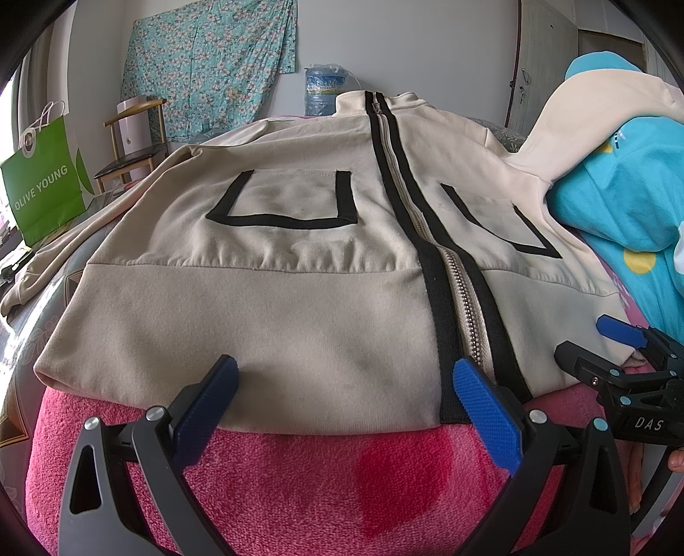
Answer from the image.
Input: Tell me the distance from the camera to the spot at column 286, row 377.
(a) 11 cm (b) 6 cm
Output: a
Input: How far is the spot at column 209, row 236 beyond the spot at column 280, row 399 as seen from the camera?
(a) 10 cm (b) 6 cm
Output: b
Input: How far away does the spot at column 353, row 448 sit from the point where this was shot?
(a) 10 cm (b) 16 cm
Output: a
